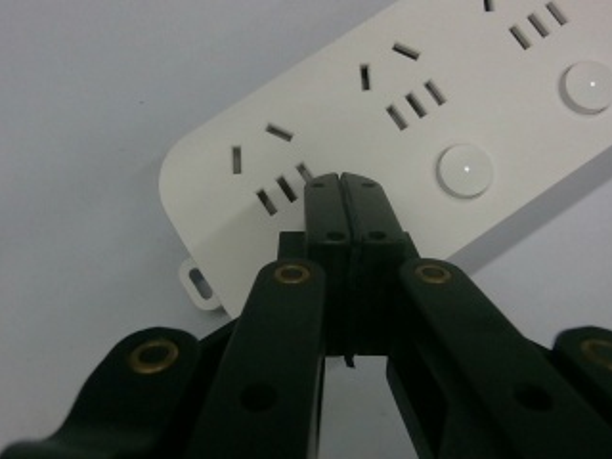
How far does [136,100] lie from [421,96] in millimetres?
99

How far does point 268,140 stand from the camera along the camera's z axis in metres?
0.114

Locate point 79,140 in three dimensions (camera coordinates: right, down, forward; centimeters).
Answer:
(-8.1, -3.2, 14.8)

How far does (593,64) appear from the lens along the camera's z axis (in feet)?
0.369

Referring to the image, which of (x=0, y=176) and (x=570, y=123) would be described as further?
(x=0, y=176)

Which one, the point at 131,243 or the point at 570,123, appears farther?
the point at 131,243

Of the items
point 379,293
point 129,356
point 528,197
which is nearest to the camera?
point 129,356

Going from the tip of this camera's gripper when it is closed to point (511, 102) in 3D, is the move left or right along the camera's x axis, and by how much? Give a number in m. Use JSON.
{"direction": "right", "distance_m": 0.046}

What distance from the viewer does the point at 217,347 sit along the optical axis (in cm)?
7.0

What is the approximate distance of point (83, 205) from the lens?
0.475 ft

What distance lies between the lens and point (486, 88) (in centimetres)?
11.4

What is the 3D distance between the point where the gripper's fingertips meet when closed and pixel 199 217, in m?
0.040

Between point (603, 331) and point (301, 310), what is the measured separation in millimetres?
48

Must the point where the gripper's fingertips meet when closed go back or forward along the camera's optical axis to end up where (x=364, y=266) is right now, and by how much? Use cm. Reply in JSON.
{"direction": "back", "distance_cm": 3.0}

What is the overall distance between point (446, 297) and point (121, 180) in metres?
0.119

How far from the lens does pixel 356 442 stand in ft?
0.439

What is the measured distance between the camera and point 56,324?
140 mm

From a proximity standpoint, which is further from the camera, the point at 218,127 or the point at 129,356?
the point at 218,127

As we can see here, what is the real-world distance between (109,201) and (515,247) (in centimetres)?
14.0

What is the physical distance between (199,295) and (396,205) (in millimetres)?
67

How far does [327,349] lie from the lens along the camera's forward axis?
87 millimetres

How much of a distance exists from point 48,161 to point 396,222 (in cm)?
12.9

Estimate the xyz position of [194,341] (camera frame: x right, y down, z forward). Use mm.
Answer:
(-17, 17, 65)

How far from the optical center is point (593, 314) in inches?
5.37

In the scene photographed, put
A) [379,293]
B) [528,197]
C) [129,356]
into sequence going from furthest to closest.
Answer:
[528,197] → [379,293] → [129,356]

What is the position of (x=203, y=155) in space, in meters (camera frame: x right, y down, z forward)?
(-0.028, -0.020, 0.114)

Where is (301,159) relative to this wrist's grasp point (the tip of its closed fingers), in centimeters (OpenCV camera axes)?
(-1.2, -2.1, 0.1)
